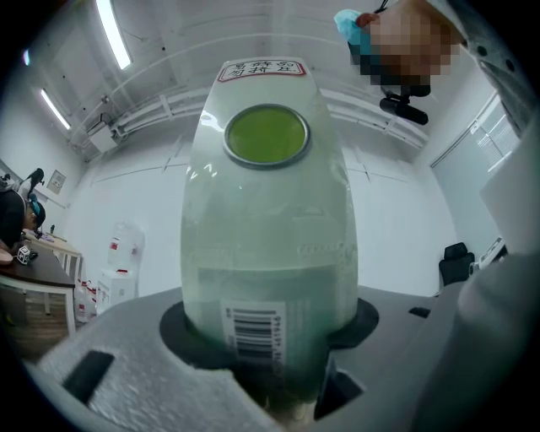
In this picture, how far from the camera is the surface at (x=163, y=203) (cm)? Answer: 110.0
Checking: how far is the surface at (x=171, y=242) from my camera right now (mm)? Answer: 956
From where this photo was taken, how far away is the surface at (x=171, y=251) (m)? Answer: 0.929
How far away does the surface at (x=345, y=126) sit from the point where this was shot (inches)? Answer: 52.9
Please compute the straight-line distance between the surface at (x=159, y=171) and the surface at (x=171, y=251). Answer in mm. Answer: 1074
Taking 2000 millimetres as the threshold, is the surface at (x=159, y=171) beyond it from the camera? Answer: no
